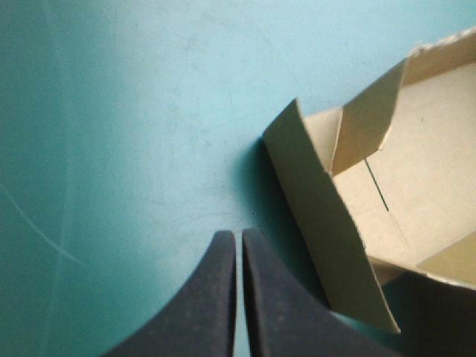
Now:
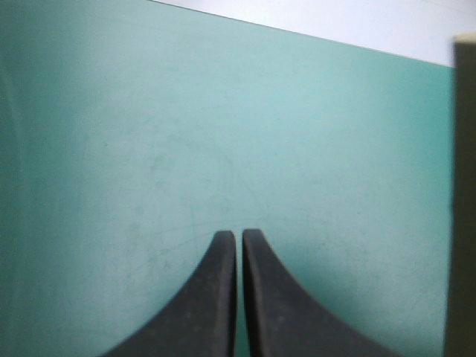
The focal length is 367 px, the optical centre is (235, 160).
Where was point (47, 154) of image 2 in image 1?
[76, 34]
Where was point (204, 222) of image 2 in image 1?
[241, 104]
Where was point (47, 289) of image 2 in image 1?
[91, 164]
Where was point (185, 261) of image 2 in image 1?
[222, 142]
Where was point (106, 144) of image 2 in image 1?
[135, 23]
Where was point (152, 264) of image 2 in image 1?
[190, 144]
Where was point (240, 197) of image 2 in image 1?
[278, 79]
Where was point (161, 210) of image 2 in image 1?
[196, 93]
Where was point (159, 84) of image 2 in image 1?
out of view
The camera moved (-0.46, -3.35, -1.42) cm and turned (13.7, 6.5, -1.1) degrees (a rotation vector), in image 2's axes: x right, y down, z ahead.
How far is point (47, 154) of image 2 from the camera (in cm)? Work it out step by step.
In image 1: (76, 34)
Lens distortion: small
Corrected for the turn = (76, 34) rotated by (-13.7, -6.5, 1.1) degrees = (36, 119)
Disparity in y = 119 − 154 = -35 px
Pixels from centre = 119 − 160 = -41 px
Depth = (focal length × move down − pixels from centre × move ahead) / disparity = (367 × (-3.35) − (-41) × (-1.42)) / (-35) = (-1229.45 − 58.22) / (-35) = -1287.67 / (-35) = 36.8 cm
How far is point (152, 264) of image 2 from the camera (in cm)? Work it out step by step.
In image 1: (190, 144)
Lens distortion: small
Corrected for the turn = (190, 144) rotated by (-13.7, -6.5, 1.1) degrees = (145, 232)
Disparity in y = 232 − 264 = -32 px
Pixels from centre = 232 − 160 = 72 px
Depth = (focal length × move down − pixels from centre × move ahead) / disparity = (367 × (-3.35) − 72 × (-1.42)) / (-32) = (-1229.45 − (-102.24)) / (-32) = -1127.21 / (-32) = 35.2 cm
